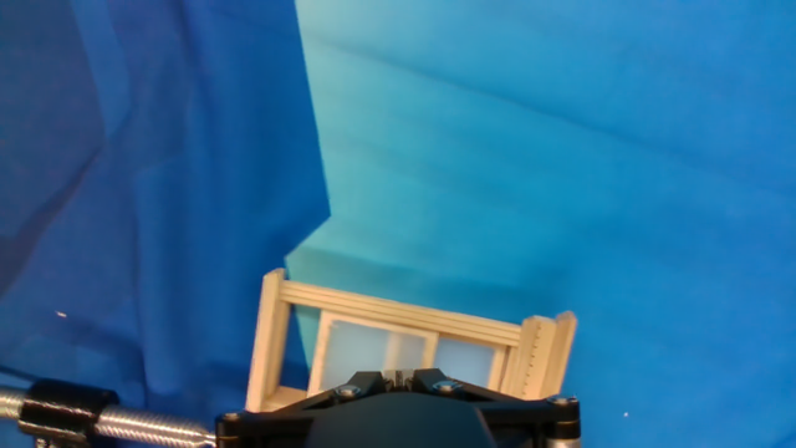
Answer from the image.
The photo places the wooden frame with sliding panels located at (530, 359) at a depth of 26cm.
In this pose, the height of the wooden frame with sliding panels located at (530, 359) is 3cm.
